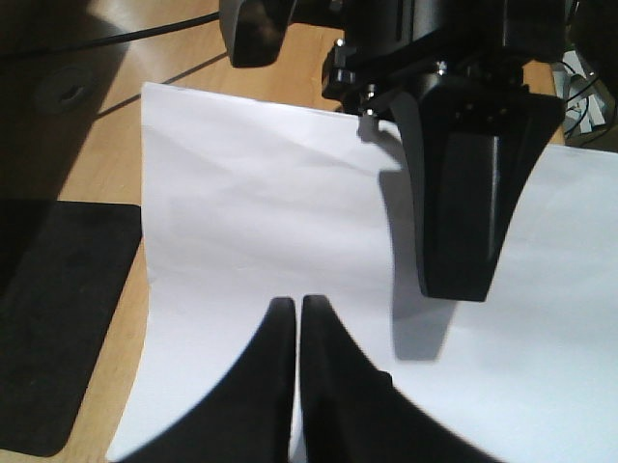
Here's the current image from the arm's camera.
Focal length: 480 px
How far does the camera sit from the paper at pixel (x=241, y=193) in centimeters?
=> 29.2 cm
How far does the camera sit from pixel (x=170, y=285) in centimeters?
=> 31.1 cm
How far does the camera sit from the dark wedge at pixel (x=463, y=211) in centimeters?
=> 16.7 cm
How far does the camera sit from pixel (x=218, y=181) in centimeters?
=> 29.0 cm
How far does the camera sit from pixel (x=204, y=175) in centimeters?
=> 28.8 cm
